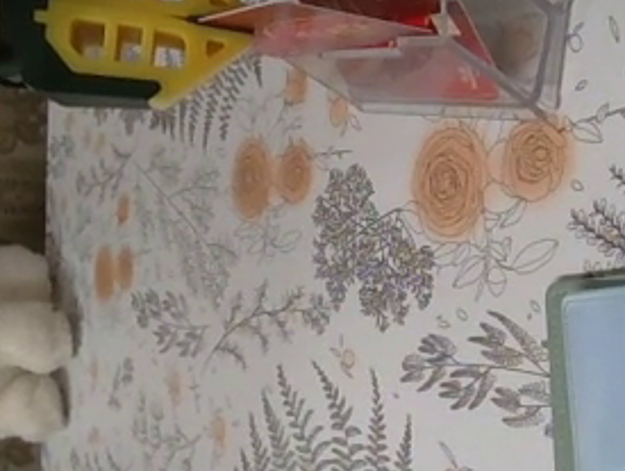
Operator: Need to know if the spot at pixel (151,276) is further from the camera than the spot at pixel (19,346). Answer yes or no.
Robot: No.
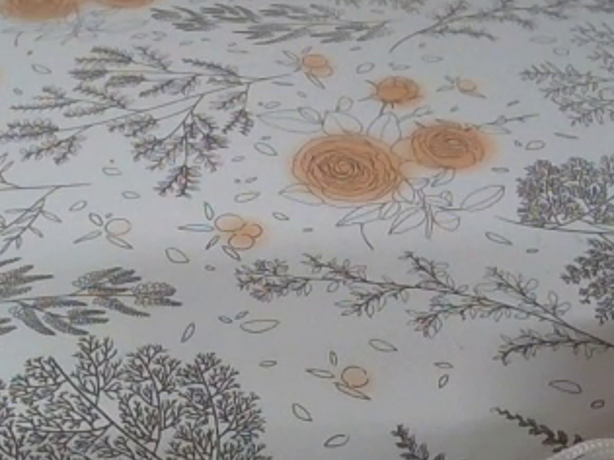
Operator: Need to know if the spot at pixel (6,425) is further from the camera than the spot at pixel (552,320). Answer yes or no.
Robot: No.
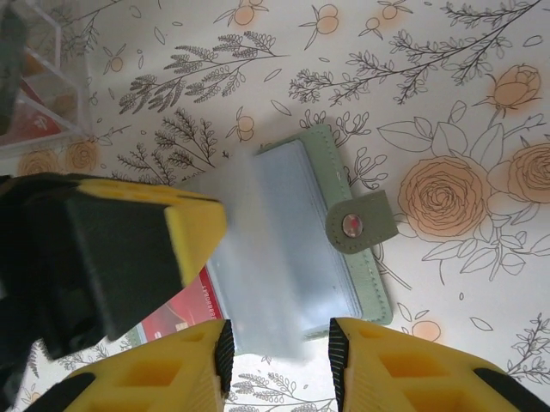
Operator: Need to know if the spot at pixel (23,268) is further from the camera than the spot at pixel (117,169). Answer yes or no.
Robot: No.
